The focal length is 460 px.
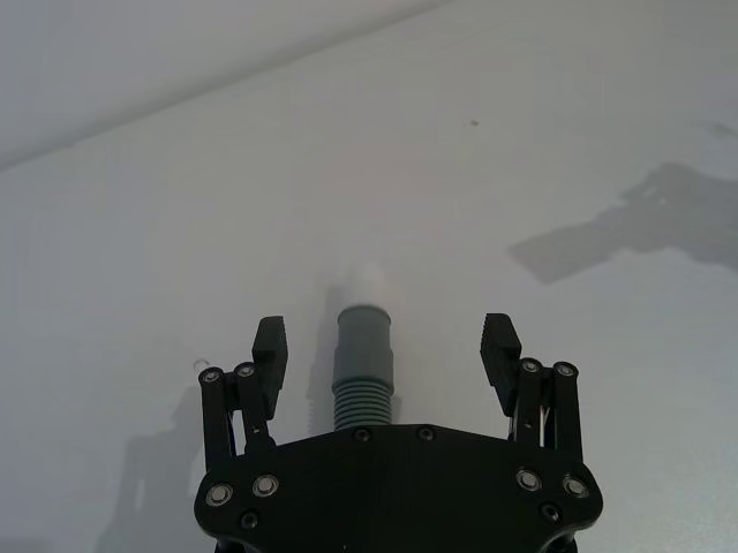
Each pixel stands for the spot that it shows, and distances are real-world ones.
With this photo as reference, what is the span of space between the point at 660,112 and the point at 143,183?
37.9 cm

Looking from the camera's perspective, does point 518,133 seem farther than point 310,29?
No

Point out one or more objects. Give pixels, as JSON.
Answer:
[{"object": "white-tipped cuff", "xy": [361, 341]}]

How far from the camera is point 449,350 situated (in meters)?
0.223

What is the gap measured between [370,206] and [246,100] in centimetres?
15.2

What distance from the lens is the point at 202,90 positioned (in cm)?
37.7

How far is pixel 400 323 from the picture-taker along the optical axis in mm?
233

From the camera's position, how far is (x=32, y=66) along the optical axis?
30.1 centimetres

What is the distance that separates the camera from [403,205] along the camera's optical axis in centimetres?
27.7

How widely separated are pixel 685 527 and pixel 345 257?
0.640 ft

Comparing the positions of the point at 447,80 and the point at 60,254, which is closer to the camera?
the point at 60,254

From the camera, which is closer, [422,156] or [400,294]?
[400,294]

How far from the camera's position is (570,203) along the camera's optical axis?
27.7cm

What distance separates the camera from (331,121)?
327 millimetres

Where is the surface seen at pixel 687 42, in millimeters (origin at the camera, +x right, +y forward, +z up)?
(293, 412, 216)

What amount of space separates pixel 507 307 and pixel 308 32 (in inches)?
11.69

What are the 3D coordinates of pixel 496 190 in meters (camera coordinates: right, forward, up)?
(0.080, 0.283, 0.054)

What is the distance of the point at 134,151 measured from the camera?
0.323 metres
